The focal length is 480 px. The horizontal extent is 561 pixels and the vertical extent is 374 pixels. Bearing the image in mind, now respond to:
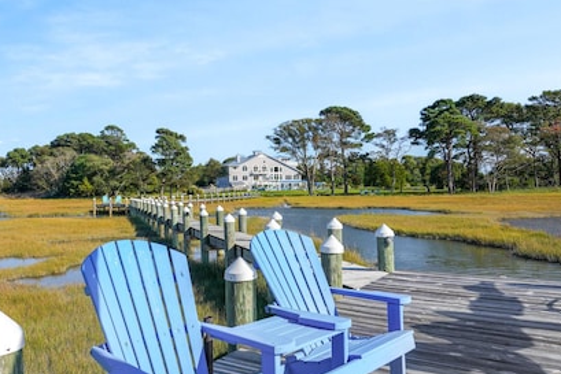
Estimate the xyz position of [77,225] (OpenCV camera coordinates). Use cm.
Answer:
(-926, 178, 2195)

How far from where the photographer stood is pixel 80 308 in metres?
6.73

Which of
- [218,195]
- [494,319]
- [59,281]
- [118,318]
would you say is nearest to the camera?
[118,318]

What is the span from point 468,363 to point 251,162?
216 feet

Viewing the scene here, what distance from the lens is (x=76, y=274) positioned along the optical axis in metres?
10.3

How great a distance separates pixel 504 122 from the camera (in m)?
47.2

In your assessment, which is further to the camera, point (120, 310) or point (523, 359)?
point (523, 359)

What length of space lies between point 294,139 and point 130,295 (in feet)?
162

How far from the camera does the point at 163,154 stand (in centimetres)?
5139

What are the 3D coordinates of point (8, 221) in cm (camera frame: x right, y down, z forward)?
(-1443, 186, 2560)

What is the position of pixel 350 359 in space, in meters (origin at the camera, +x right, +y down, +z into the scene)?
(0.37, 0.91, 2.44)

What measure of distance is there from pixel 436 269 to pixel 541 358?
7.30m

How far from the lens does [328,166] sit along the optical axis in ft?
177

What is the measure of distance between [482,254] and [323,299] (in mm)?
10276

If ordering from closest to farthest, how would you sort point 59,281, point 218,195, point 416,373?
point 416,373
point 59,281
point 218,195

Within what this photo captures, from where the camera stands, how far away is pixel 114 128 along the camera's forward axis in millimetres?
74034

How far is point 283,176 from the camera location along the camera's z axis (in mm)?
70290

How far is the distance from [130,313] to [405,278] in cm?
474

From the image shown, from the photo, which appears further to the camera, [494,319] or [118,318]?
[494,319]

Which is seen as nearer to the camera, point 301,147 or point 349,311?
point 349,311

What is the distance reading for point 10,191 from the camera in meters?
65.5

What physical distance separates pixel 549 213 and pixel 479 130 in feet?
80.5

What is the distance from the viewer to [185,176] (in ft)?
170
